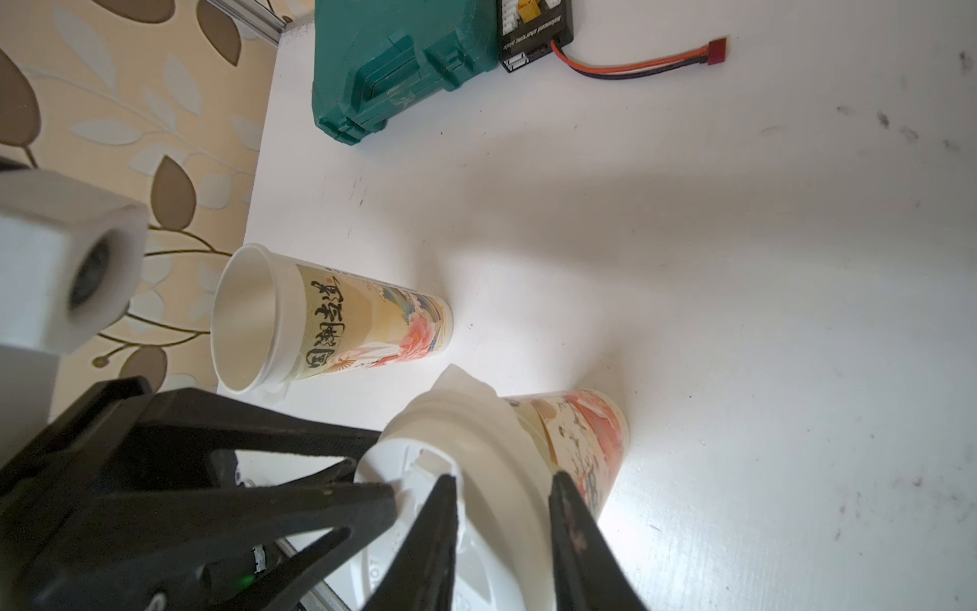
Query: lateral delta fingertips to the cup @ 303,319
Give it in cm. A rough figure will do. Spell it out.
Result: twelve centimetres to the left
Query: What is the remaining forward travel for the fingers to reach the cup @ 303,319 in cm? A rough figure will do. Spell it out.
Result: twelve centimetres
